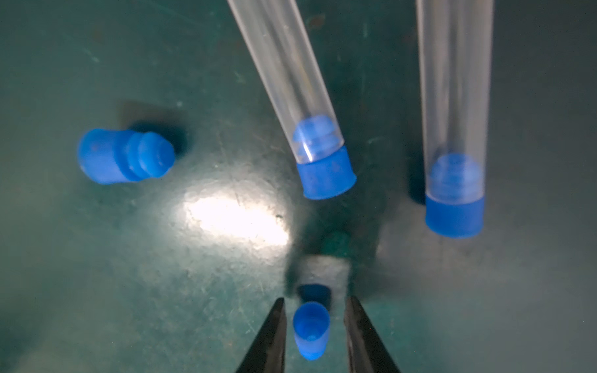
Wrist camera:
Q1. Depth reading at pixel (x=416, y=191)? (Unit: cm) Number only.
A1. 7.4

Q2. distance from camera to pixel (x=153, y=297)? (Unit: cm) Number only.
A2. 11.5

Q3. Which of pixel (x=316, y=78) or pixel (x=183, y=355) is the shorter distance from the camera?
A3. pixel (x=316, y=78)

Q4. What's the camera depth reading for pixel (x=192, y=40)? (Unit: cm) Number only.
A4. 6.7

Q5. Report the depth value at pixel (x=80, y=116). (Unit: cm) Number only.
A5. 8.3

Q6. Compute the depth of pixel (x=190, y=331) in camera coordinates. (Unit: cm) Number only.
A6. 12.2

